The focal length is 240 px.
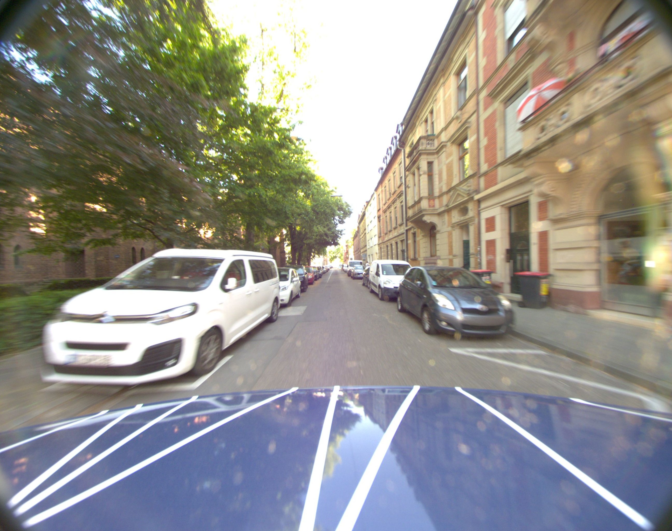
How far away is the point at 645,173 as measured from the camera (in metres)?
5.10

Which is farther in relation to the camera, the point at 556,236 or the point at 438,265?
the point at 438,265

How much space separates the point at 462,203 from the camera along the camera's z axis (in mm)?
11156

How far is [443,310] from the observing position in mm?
4771

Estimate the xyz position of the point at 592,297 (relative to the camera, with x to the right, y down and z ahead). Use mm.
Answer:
(6252, 782, 5716)

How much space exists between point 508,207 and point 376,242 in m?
27.4

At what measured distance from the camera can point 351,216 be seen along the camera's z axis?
3876 centimetres

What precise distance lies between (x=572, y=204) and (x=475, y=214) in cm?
451

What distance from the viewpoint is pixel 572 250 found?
6.02 meters

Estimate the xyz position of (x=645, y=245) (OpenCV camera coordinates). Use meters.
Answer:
(6.37, -0.41, 4.82)

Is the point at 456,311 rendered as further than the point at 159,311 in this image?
Yes

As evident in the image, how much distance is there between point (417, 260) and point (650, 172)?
13224mm

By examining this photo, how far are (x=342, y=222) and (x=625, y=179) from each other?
106 feet

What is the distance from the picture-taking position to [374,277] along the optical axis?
37.7ft

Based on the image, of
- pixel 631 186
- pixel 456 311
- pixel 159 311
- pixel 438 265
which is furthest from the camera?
pixel 438 265

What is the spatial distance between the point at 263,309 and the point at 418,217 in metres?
11.9

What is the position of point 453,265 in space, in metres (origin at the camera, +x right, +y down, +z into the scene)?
(6.26, -0.01, 12.53)

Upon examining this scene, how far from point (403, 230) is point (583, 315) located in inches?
638

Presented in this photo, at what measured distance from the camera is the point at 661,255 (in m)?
4.64

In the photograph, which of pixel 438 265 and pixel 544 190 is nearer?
pixel 544 190

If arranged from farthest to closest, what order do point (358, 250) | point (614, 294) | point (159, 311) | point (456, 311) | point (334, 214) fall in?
1. point (358, 250)
2. point (334, 214)
3. point (614, 294)
4. point (456, 311)
5. point (159, 311)

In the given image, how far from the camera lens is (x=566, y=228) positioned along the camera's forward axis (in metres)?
6.20

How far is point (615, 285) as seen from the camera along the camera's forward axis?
5.87 metres
